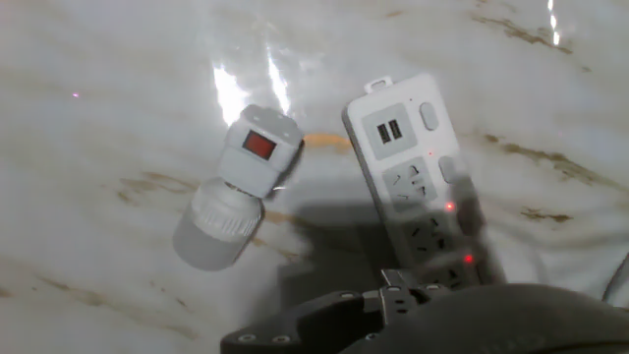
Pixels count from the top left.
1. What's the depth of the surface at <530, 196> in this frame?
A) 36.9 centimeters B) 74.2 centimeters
A)
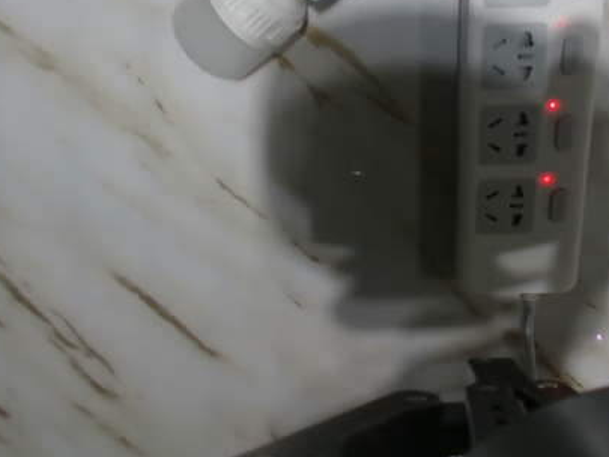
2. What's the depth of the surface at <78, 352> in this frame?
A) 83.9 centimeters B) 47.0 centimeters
B)
